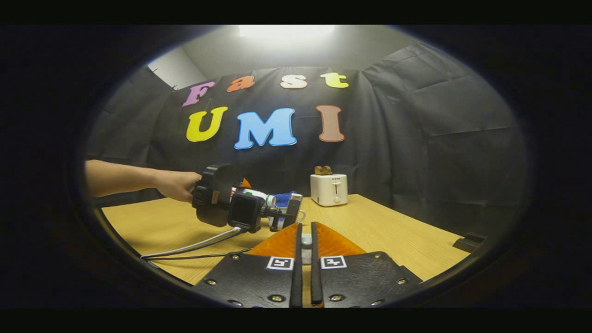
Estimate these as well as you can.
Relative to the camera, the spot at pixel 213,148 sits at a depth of 81 cm.
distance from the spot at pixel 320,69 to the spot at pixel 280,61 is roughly 74 cm
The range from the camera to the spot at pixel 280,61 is 121 cm.
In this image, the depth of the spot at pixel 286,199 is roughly 65 cm.
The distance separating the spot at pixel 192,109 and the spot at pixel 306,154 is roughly 96 cm.
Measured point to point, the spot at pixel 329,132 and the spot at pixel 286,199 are 47 cm apart.
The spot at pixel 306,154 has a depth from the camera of 79 cm.
